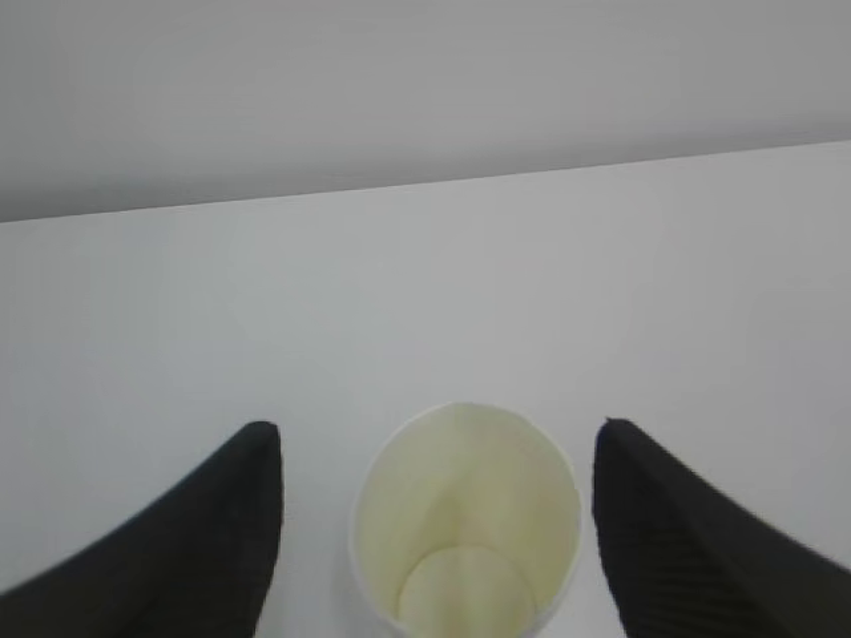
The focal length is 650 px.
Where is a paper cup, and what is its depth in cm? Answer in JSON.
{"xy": [466, 528], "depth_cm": 24.9}
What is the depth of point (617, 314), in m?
0.360
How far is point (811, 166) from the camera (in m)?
0.456
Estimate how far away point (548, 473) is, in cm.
20.3
